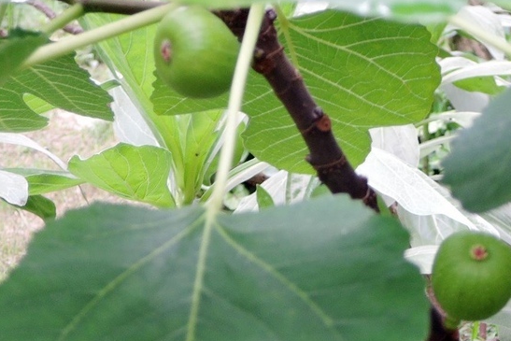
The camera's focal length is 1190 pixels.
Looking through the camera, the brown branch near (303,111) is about 0.431 metres away.
